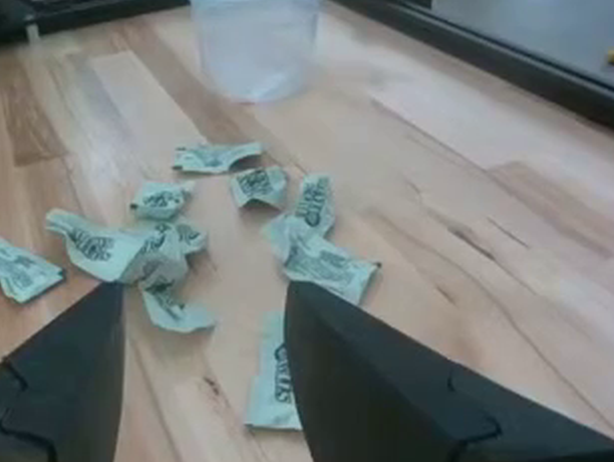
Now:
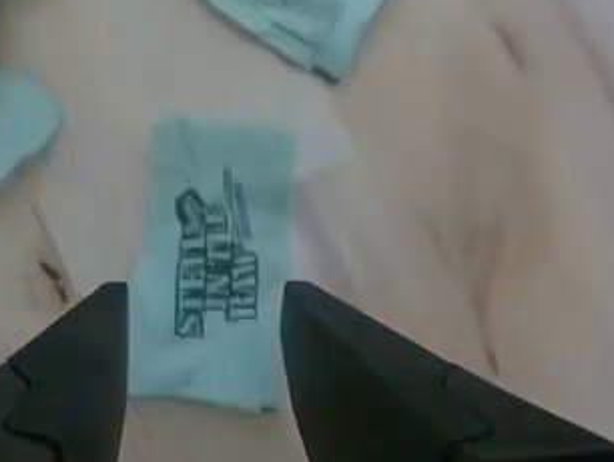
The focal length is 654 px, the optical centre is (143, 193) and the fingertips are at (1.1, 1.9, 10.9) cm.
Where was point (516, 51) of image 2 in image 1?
[449, 296]
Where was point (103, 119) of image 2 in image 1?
[237, 323]
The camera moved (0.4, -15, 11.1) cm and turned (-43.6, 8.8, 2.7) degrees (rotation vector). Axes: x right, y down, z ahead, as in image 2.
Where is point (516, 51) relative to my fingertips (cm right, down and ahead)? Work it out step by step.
In image 1: (449, 296)
Lens distortion: small
Without the rotation = (449, 296) rotated by (43.6, -8.8, -2.7) degrees = (370, -265)
Shift in y = -265 - 51 = -316 px
Pixels from centre = -265 - 193 = -458 px
Depth = (focal length × move down - pixels from centre × move ahead) / shift = (654 × (-15) - (-458) × 11.1) / (-316) = (-9810 - (-5083.8)) / (-316) = -4726.2 / (-316) = 15.0 cm
Right of the camera = (x - centre x) × depth / focal length = (516 - 143) × 15.0 / 654 = 8.6 cm
Down from the camera = (y - centre y) × depth / focal length = (51 - 193) × 15.0 / 654 = -3.3 cm
Offset = (right, down, depth) - fingertips = (8.6, -3.3, 15.0) - (1.1, 1.9, 10.9) = (7.5, -5.2, 4.1) cm
Between the fingers? no
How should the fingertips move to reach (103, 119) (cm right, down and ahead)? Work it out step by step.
In image 1: (237, 323)
Lens distortion: small
Without the rotation = (237, 323) rotated by (43.6, -8.8, -2.7) degrees = (131, -224)
Shift in y = -224 - 119 = -343 px
Pixels from centre = -224 - 193 = -417 px
Depth = (focal length × move down - pixels from centre × move ahead) / shift = (654 × (-15) - (-417) × 11.1) / (-343) = (-9810 - (-4628.7)) / (-343) = -5181.3 / (-343) = 15.1 cm
Right of the camera = (x - centre x) × depth / focal length = (103 - 143) × 15.1 / 654 = -0.9 cm
Down from the camera = (y - centre y) × depth / focal length = (119 - 193) × 15.1 / 654 = -1.7 cm
Offset = (right, down, depth) - fingertips = (-0.9, -1.7, 15.1) - (1.1, 1.9, 10.9) = (-2.0, -3.6, 4.2) cm
Between the fingers? no
